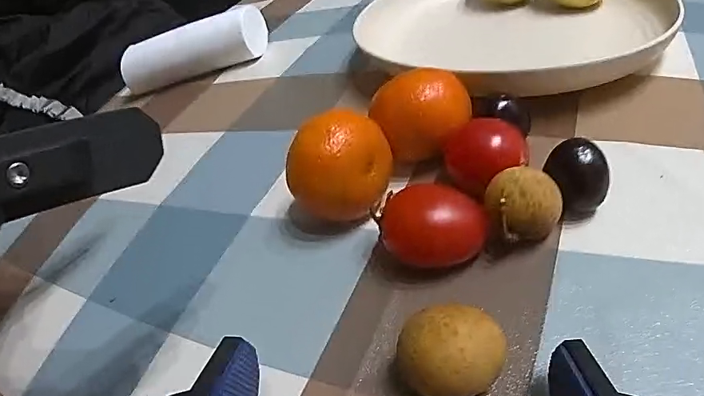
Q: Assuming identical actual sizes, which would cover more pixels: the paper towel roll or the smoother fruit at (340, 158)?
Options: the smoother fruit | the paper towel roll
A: the smoother fruit
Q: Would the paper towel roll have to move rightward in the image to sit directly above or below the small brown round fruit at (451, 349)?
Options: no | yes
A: yes
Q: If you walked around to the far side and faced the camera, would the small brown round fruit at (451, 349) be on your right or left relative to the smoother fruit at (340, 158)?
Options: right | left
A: left
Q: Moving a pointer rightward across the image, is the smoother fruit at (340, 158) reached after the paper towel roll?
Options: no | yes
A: yes
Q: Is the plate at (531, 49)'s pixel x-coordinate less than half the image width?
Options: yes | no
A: no
